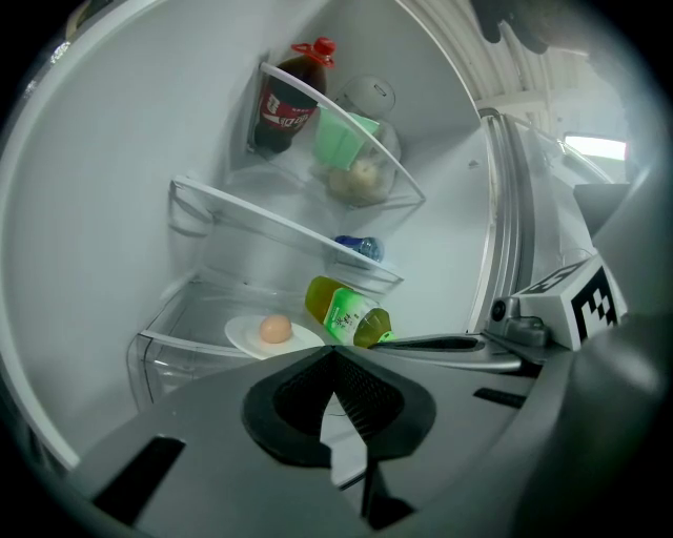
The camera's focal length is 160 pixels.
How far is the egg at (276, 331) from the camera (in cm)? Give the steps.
Real span ≈ 4.1 cm
Edges: (276, 314), (276, 343)
Span in pixels = 343 − 314 = 29 px
Depth = focal length × real span / span in pixels = 160 × 4.1 / 29 = 22.6 cm
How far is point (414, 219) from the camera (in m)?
0.340
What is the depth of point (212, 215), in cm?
31.2
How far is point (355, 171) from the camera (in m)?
0.350
